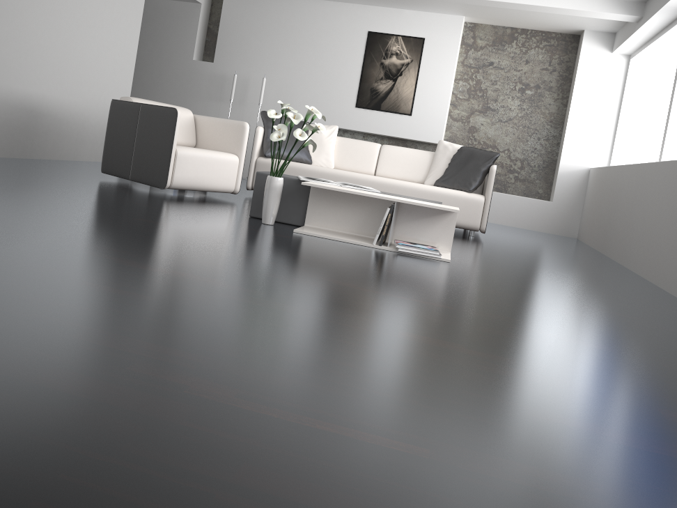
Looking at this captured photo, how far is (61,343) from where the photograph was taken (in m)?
1.39

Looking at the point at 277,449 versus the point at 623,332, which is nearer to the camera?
the point at 277,449

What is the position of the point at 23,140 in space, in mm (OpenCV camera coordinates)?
(-2893, -1039, 5545)

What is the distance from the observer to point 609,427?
1.47 m

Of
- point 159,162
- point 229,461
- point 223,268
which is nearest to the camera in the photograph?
point 229,461

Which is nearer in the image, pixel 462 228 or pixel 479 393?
pixel 479 393

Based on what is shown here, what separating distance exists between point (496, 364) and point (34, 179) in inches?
142

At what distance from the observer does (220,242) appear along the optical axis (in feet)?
9.88

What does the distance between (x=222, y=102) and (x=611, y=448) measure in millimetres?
7646

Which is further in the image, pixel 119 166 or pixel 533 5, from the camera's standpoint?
pixel 533 5

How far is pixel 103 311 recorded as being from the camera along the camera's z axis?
1.67m

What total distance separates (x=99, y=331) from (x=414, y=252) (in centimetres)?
239

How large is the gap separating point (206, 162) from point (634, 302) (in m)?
3.12

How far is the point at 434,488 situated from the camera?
1.06m

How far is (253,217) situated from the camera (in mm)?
4176

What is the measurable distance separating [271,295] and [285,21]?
6639 millimetres

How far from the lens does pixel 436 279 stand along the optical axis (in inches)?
119

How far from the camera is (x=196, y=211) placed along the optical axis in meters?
3.99

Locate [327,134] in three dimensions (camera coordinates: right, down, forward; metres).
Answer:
(-0.11, -1.21, 6.11)

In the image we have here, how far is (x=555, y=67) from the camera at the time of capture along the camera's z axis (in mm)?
7539

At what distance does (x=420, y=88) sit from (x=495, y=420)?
6.77 metres

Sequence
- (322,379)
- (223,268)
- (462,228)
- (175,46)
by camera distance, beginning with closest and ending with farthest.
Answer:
(322,379) < (223,268) < (462,228) < (175,46)

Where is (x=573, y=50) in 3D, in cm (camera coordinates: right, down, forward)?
(295, -254, 747)
